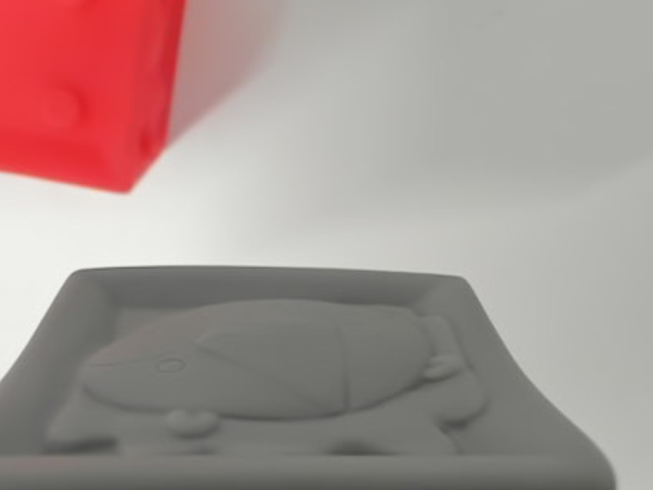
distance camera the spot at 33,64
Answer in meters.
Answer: Depth: 0.161 m.
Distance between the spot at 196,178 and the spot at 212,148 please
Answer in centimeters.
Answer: Close to 0.9 cm.
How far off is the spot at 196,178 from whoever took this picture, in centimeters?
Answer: The camera is 22.1 cm from the spot at 196,178.
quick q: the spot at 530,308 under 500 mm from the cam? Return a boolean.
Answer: true
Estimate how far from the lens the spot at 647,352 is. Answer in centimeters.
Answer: 24.1 cm, roughly.
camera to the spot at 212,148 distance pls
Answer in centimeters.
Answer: The camera is 21.9 cm from the spot at 212,148.
